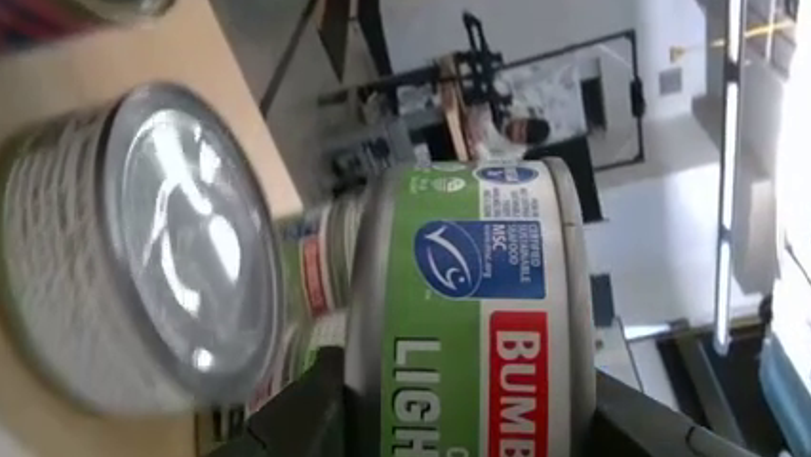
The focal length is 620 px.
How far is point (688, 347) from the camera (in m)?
4.474
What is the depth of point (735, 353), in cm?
437.5
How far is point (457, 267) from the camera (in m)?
0.083
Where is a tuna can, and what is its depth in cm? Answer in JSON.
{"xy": [471, 383], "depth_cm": 7.9}
